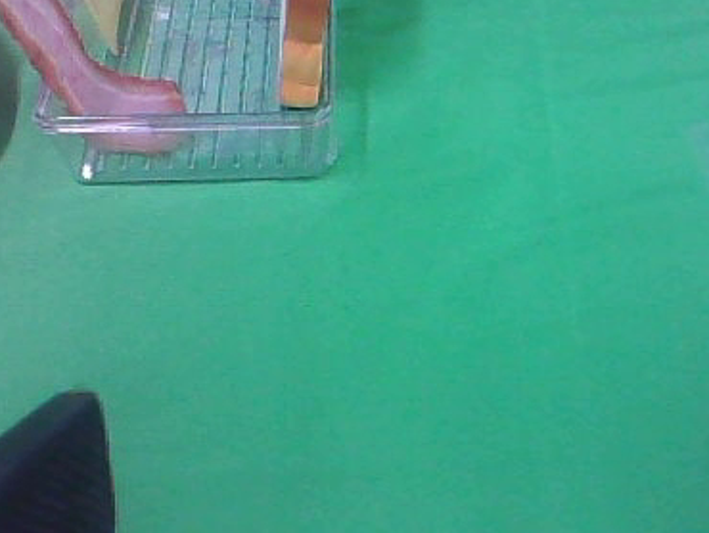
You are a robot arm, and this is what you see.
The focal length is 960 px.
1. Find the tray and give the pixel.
(205, 144)
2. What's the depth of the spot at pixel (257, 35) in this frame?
51.1 centimetres or so.
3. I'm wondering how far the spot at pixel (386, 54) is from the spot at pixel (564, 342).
Just about 19.0 centimetres.
